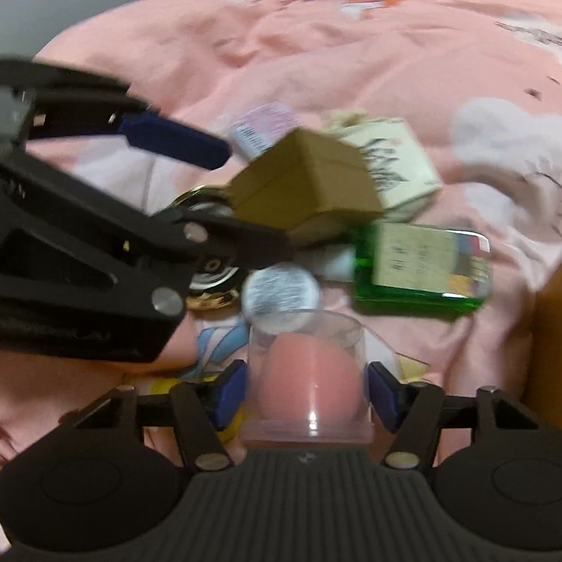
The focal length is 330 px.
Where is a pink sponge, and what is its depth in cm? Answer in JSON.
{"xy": [307, 377], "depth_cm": 11.4}
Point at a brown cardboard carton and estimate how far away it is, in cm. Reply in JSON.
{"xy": [312, 186], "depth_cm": 13.3}
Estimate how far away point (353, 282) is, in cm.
18.5
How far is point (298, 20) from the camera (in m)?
0.277
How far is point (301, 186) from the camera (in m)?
0.136
